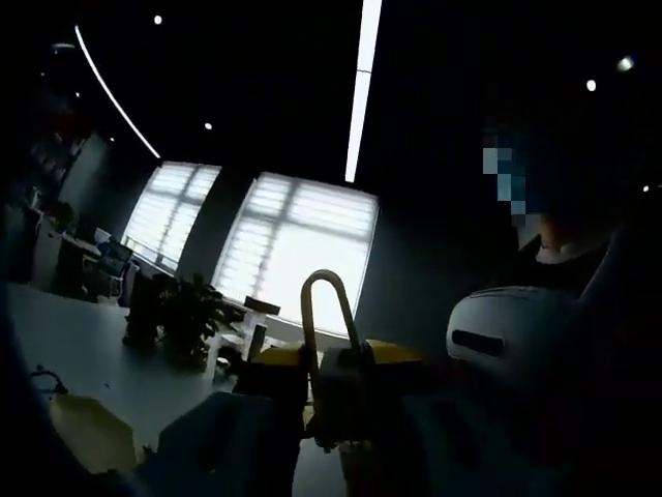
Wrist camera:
depth to the potted plant seen at 181,316:
0.65 m
depth to pixel 381,276:
2.28 m
depth to pixel 427,324:
2.11 m
depth to pixel 377,232:
2.42 m
depth to pixel 447,262:
2.29 m
depth to pixel 397,287:
2.24 m
